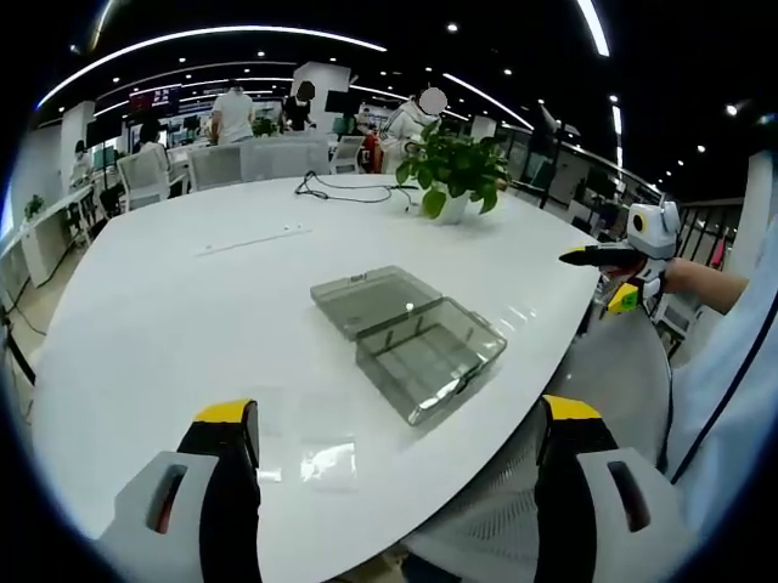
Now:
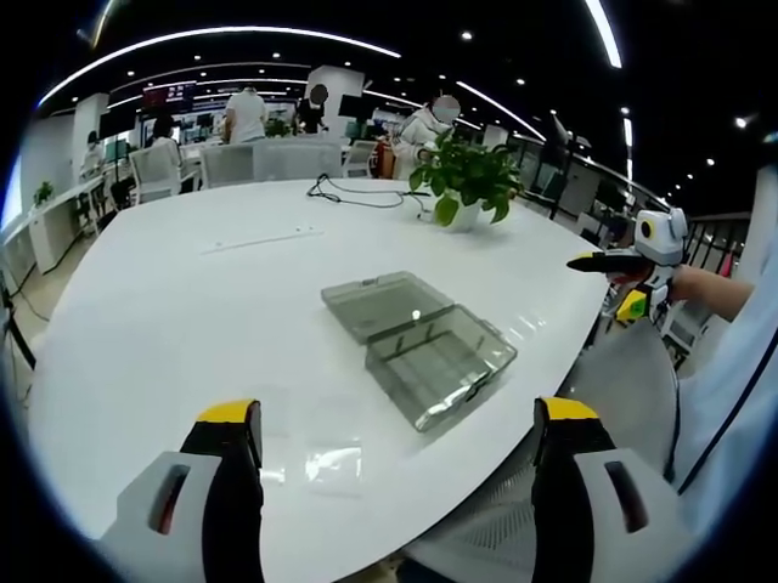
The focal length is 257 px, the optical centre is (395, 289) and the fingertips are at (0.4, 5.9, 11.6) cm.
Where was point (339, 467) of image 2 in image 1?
[334, 464]
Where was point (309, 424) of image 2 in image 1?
[302, 422]
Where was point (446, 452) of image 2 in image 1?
[438, 445]
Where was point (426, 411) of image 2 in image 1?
[417, 405]
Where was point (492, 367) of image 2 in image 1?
[483, 358]
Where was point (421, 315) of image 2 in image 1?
[413, 307]
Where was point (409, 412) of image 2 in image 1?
[400, 406]
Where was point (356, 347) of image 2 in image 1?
[346, 344]
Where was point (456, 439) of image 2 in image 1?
[447, 431]
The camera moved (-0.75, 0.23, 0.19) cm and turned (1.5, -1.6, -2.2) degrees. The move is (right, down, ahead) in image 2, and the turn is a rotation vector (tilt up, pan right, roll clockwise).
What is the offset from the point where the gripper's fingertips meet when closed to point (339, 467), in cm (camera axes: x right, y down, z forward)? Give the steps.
Same point in image 1: (334, 464)
Lens distortion: too large to triangulate
Depth by eye ≈ 18.9 cm
Right of the camera ≈ -5.1 cm
Down from the camera ≈ 16.2 cm
Offset = (right, down, depth) - fingertips = (-5.1, 16.2, 18.9) - (0.4, 5.9, 11.6) = (-5.5, 10.3, 7.3) cm
Between the fingers? no
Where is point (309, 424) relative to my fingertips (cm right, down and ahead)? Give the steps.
Same point in image 1: (302, 422)
Lens distortion: too large to triangulate
Depth by eye ≈ 21.9 cm
Right of the camera ≈ -8.5 cm
Down from the camera ≈ 13.4 cm
Offset = (right, down, depth) - fingertips = (-8.5, 13.4, 21.9) - (0.4, 5.9, 11.6) = (-8.9, 7.5, 10.3) cm
Between the fingers? no
